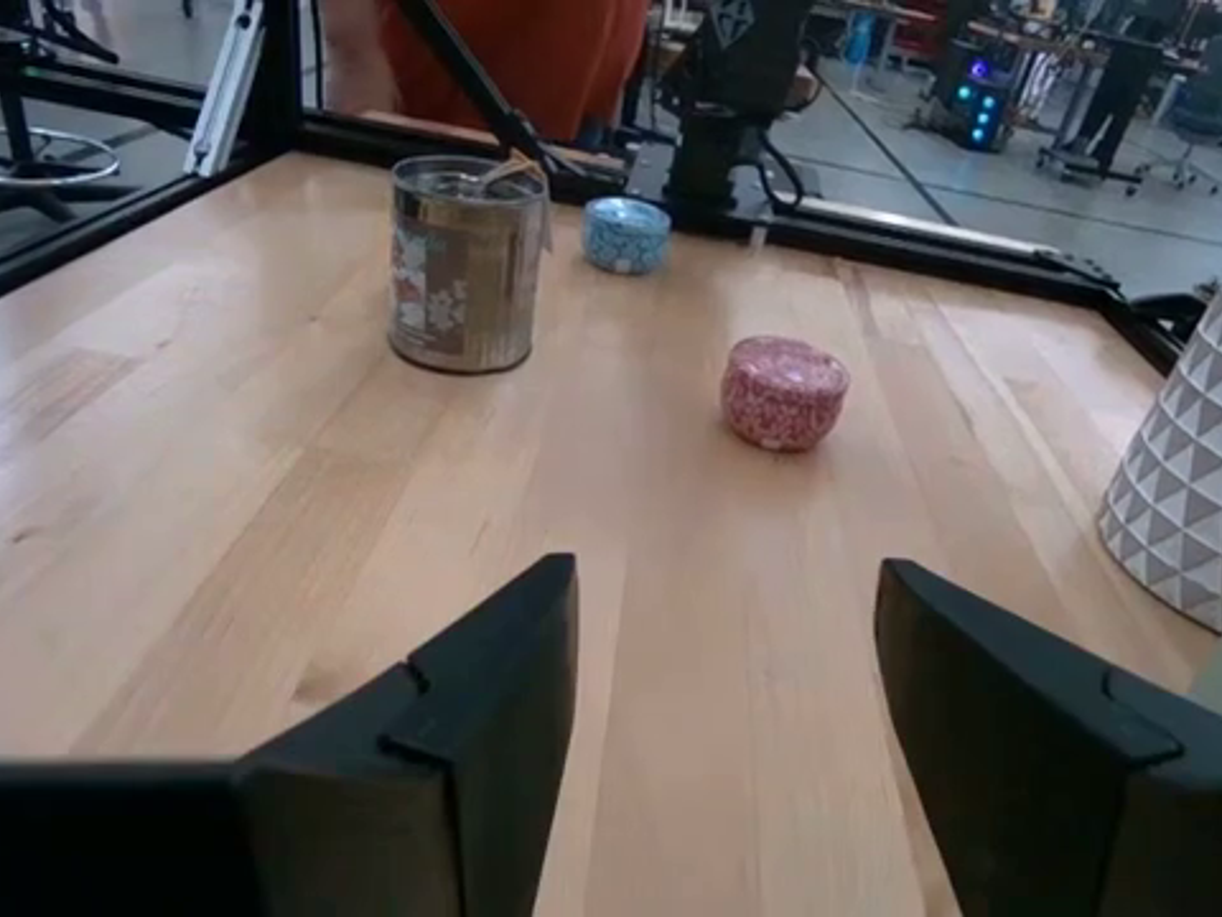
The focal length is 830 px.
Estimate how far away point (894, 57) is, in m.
4.49
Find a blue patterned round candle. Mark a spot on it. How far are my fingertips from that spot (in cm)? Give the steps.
Where the fingertips would meet: pixel (737, 593), depth ≈ 10.9 cm
Blue patterned round candle: pixel (625, 225), depth ≈ 56.9 cm
Forward = object depth - fingertip depth = 56.9 - 10.9 = 46.0 cm
Right of the fingertips ≈ -3.3 cm
Down from the fingertips ≈ -17.4 cm
Total distance = √(forward² + right² + down²) = √(46.0² + (-3.3)² + (-17.4)²) = 49.3 cm
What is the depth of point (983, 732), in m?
0.08
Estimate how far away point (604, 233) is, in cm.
57.4
